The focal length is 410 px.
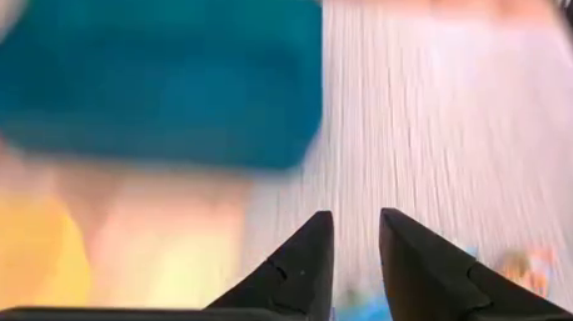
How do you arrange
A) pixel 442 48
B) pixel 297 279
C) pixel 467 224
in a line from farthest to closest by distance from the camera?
1. pixel 442 48
2. pixel 467 224
3. pixel 297 279

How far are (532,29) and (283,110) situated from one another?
409 millimetres

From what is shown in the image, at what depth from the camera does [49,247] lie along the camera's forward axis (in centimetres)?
30.8

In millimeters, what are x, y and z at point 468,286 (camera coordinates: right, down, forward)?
(29, 20, 62)

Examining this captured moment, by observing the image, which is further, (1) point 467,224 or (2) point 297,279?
(1) point 467,224

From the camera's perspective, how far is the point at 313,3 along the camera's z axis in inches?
15.53

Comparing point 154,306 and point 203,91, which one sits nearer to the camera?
point 154,306

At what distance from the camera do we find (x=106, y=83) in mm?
398

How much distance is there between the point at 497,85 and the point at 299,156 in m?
0.302

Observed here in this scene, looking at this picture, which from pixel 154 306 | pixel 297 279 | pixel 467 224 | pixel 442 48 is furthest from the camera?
pixel 442 48

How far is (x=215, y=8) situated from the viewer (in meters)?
0.409

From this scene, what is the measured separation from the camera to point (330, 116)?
41.6 centimetres

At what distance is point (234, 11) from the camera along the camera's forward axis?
410mm

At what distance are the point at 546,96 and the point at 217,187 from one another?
1.334 ft

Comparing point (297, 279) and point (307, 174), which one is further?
point (307, 174)

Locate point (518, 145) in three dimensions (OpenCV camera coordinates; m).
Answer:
(0.250, -0.016, 0.421)

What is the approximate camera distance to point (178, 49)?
0.431m

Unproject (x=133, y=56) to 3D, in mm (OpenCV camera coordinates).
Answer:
(-156, -106, 419)

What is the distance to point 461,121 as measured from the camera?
1.422 feet

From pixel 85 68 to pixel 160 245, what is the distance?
204 millimetres

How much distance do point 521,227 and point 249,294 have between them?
37.5 cm

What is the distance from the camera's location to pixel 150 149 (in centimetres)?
31.4

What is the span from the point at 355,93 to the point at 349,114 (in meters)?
0.033
